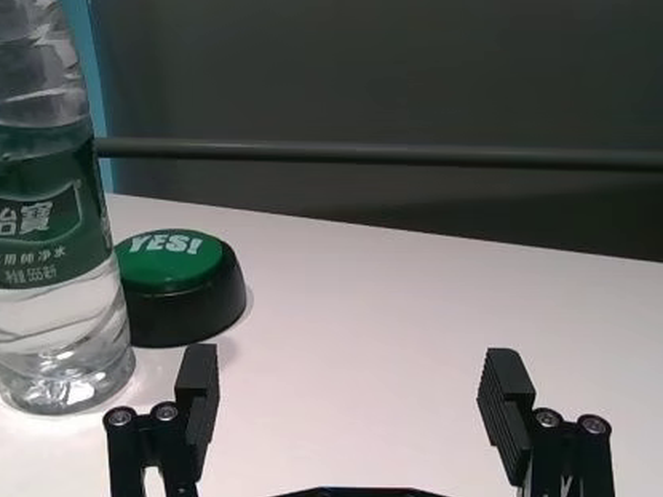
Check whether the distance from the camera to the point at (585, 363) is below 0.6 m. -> yes
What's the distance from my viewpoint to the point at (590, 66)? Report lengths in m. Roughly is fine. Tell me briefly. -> About 0.84 m from the camera.
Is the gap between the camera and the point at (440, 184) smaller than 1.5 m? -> yes
